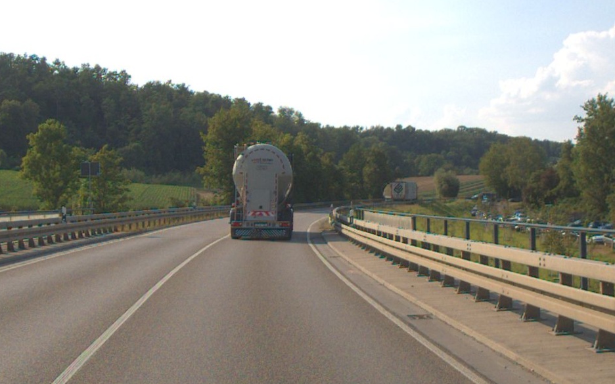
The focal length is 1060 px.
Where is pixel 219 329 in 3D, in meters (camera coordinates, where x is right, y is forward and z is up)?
(-1.07, 12.90, -1.60)

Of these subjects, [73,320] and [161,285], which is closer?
[73,320]

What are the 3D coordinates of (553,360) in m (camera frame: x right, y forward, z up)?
(2.32, 10.21, -1.53)

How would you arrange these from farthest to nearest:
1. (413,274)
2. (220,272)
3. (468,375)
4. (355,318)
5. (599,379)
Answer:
(220,272) > (413,274) > (355,318) > (468,375) > (599,379)

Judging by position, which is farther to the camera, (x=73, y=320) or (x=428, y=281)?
(x=428, y=281)

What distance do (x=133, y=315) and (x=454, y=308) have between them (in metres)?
4.52

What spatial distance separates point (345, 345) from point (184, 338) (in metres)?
1.86

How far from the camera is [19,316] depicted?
14.1m

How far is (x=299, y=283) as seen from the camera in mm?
20620

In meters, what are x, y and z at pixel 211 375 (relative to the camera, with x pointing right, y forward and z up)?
(-0.86, 9.43, -1.56)

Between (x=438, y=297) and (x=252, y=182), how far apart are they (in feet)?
86.7

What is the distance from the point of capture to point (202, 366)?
390 inches

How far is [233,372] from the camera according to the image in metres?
9.69

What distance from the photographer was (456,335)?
42.1ft

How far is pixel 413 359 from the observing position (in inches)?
427

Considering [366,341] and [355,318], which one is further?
[355,318]

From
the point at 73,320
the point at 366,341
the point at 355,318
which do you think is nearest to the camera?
the point at 366,341

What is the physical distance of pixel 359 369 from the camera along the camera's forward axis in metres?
9.98

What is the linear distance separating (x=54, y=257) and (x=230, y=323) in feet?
50.0

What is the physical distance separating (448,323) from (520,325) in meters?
1.48

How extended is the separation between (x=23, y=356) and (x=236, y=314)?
15.6 feet

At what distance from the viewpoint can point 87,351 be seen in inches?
422

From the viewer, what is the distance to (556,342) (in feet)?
36.8
